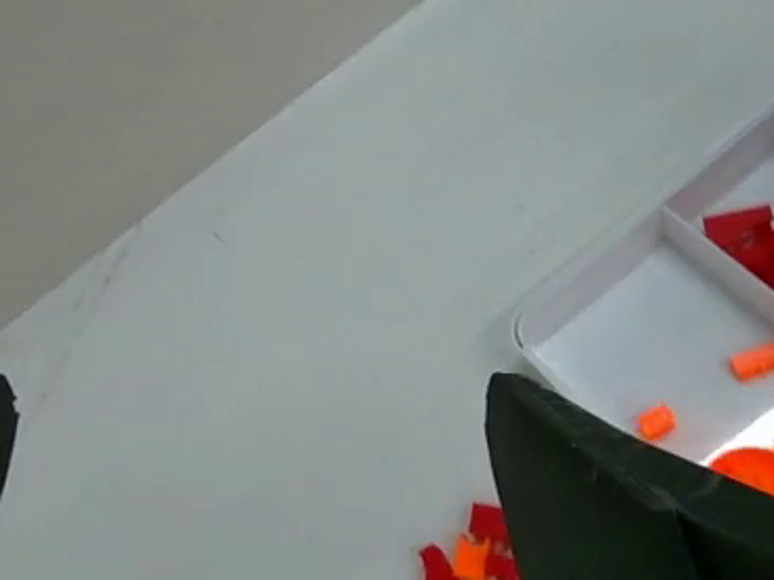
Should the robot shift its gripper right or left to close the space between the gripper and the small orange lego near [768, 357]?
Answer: right
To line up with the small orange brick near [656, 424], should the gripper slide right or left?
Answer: right
